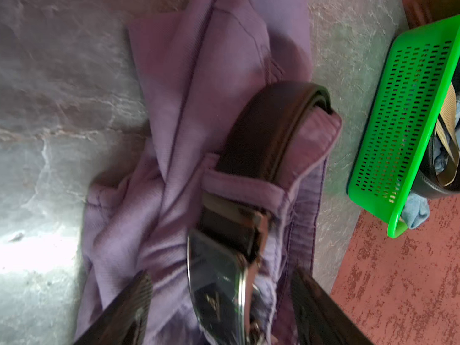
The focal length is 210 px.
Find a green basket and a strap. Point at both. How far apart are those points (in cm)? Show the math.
Green basket: at (425, 50), depth ≈ 33.9 cm
Strap: at (272, 116), depth ≈ 12.3 cm
Difference across the image ≈ 33.1 cm
Depth difference = 33.9 − 12.3 = 21.6 cm
Straight-line distance = √(difference across the image² + depth difference²) = √(33.1² + 21.6²) = 39.5 cm
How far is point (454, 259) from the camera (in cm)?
46.5
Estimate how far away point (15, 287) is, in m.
0.13
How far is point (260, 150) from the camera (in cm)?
11.4
